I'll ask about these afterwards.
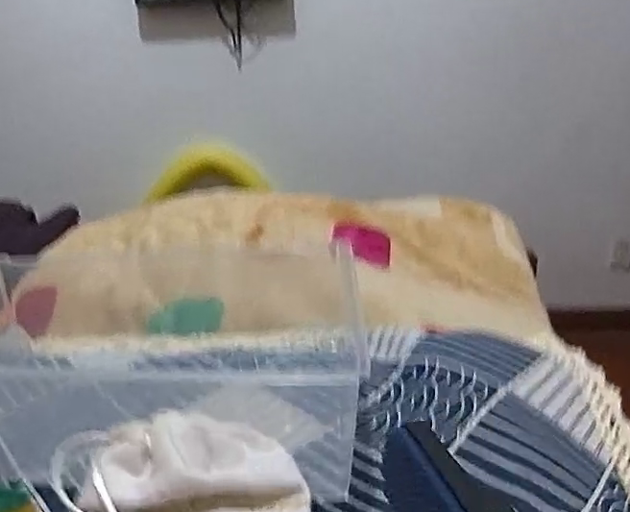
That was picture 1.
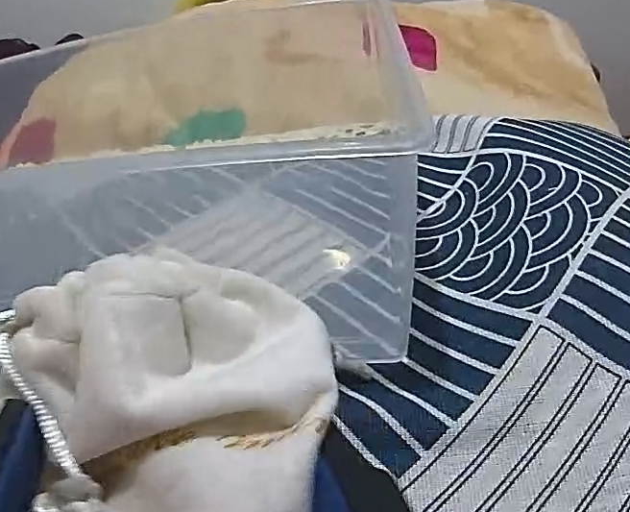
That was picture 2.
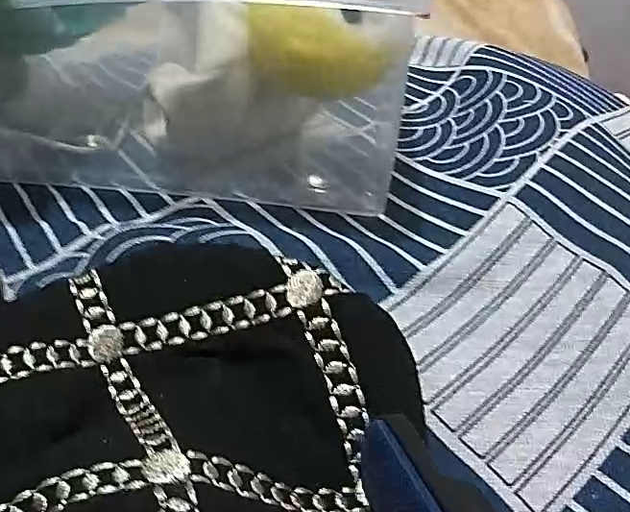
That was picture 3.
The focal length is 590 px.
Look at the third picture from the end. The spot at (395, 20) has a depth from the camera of 148 centimetres.
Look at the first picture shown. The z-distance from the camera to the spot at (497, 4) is 146 centimetres.
